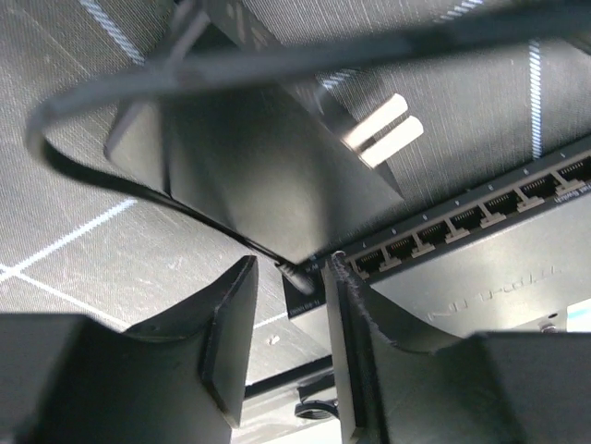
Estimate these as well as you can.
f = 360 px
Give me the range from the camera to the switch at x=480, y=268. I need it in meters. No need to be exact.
0.16
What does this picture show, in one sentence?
It shows a gripper's fingers near a cable end at a network switch, with a black power adapter lying beside it on a grey lined mat.
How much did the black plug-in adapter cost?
The photo can't tell me that.
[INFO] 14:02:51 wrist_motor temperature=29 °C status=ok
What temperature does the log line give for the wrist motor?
29 °C
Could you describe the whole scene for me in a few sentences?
Two dark gripper fingers reach in from the bottom of the view, close to the end of a black cable at one corner of a network switch with a row of ports. A black power adapter with two flat prongs lies next to it. Everything rests on a dark grey mat marked with pale lines.
